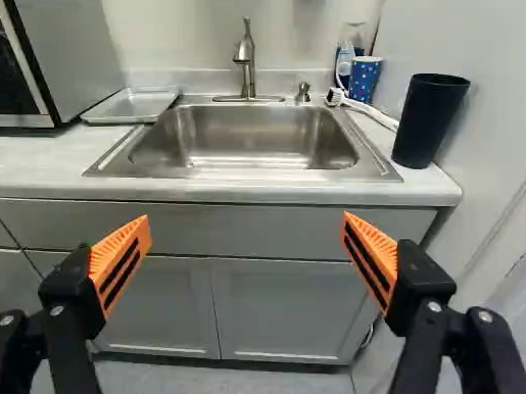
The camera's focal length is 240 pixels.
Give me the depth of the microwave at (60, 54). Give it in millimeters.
Roughly 634 mm.

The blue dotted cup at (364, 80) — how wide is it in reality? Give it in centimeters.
It's about 8.4 cm across.

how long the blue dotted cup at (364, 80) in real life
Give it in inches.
I'd guess 5.4 in.

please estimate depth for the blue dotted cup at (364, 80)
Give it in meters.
Estimated at 0.764 m.

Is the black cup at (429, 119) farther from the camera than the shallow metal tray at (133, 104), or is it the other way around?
The shallow metal tray.

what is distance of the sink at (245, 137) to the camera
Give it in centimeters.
Its depth is about 90.1 cm.

